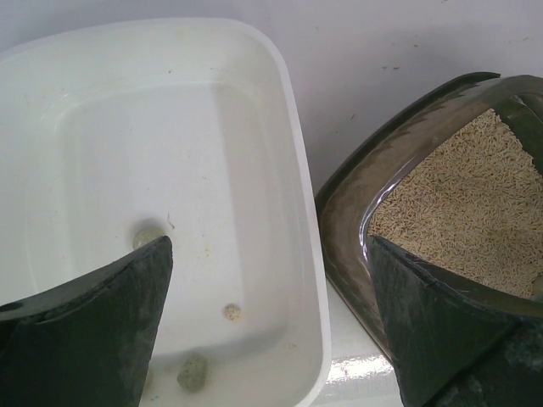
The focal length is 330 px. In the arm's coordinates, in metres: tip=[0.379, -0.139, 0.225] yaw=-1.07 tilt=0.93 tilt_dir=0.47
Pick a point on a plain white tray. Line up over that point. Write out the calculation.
Plain white tray: at (161, 122)
Where the gripper would land: (264, 231)
Offset right in the picture: about -0.110 m
Offset up in the picture: about 0.118 m
Picture right, in the arm's axes = (cos(yaw), sin(yaw)) = (cos(-1.07), sin(-1.07)) = (0.480, -0.877)
Picture up, in the arm's axes = (-sin(yaw), cos(yaw)) = (0.877, 0.480)
Move = offset right * picture right + offset up * picture up = -0.110 * (0.480, -0.877) + 0.118 * (0.877, 0.480) = (0.051, 0.153) m
New position = tip + move = (0.379, -0.139) + (0.051, 0.153) = (0.430, 0.014) m
Length of the move = sqrt(0.051^2 + 0.153^2) = 0.161 m
Lined up to begin with (within 0.02 m)? 0.161 >= 0.02, so no
